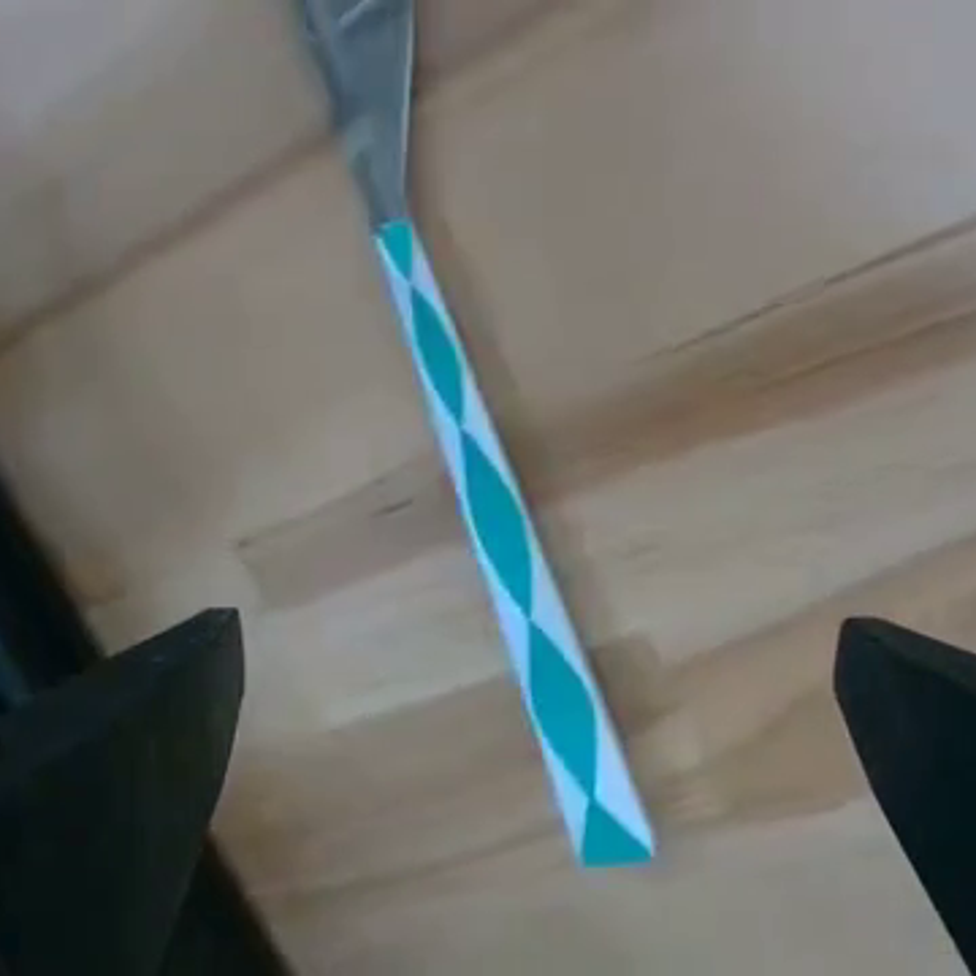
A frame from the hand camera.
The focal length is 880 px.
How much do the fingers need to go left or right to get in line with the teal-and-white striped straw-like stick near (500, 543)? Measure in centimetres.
0.4 to the left
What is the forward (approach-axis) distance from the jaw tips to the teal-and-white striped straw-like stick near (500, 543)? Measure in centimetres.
4.3
